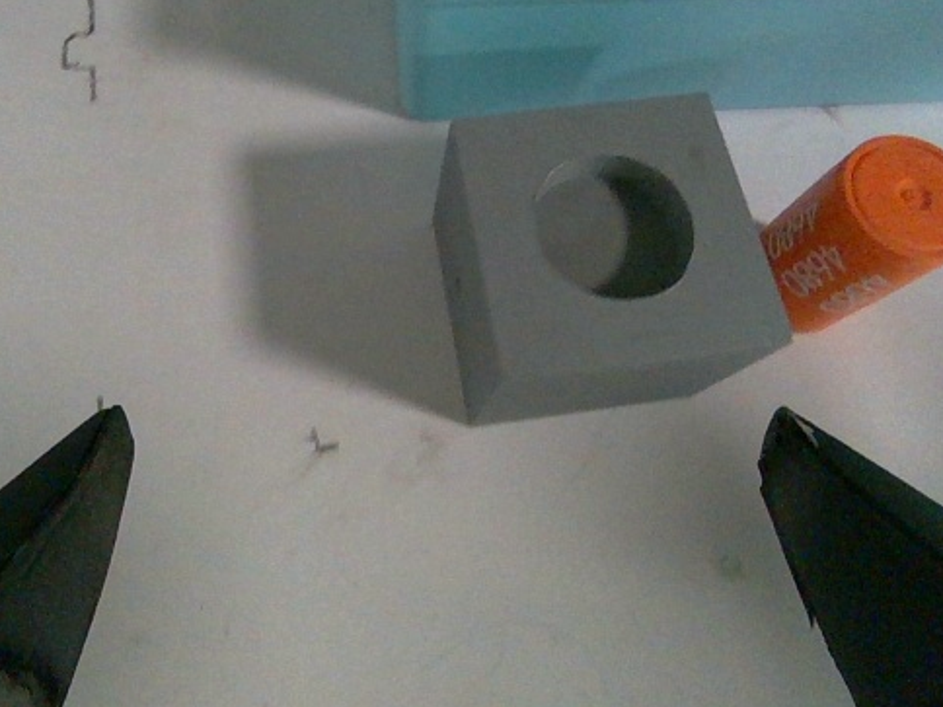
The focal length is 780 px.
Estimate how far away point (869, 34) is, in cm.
29.6
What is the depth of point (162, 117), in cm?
35.4
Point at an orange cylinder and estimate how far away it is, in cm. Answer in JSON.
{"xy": [895, 211], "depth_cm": 24.8}
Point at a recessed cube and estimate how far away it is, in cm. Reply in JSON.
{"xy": [608, 279], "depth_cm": 25.2}
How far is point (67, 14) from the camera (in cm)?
37.6
